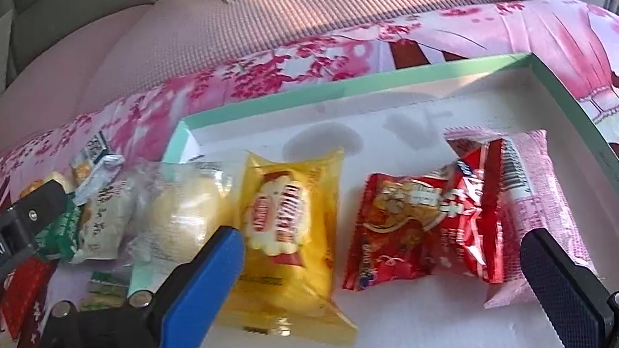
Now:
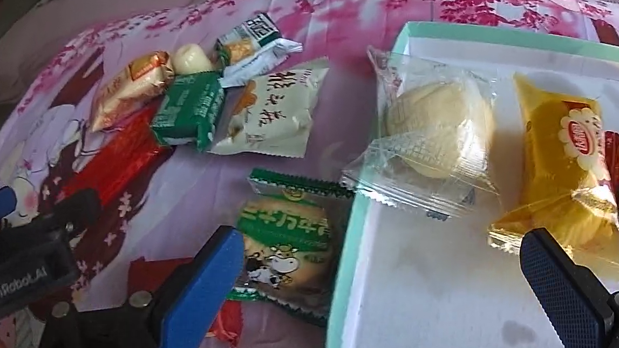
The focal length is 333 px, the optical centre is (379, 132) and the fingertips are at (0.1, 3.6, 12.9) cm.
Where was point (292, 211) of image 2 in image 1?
[106, 302]
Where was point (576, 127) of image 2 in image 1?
[262, 202]
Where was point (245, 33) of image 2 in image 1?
[86, 154]
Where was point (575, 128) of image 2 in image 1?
[261, 204]
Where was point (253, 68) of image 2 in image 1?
[94, 185]
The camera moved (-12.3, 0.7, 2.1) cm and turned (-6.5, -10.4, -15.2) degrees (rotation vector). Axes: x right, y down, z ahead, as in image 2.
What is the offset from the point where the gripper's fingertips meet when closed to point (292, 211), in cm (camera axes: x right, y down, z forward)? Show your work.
In image 1: (106, 302)
Lens distortion: too large to triangulate
Depth ~ 15.4 cm
Right of the camera ~ -4.2 cm
Down from the camera ~ 3.8 cm
From the fingertips = (right, down, depth) - fingertips = (-4.2, 3.8, 15.4) - (0.1, 3.6, 12.9) = (-4.3, 0.2, 2.5) cm
Between the fingers? no
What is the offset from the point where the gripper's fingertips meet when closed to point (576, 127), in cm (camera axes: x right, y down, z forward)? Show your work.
In image 1: (262, 202)
Lens distortion: too large to triangulate
Depth ~ 13.5 cm
Right of the camera ~ 9.1 cm
Down from the camera ~ -0.2 cm
From the fingertips = (right, down, depth) - fingertips = (9.1, -0.2, 13.5) - (0.1, 3.6, 12.9) = (9.0, -3.8, 0.6) cm
Between the fingers? no
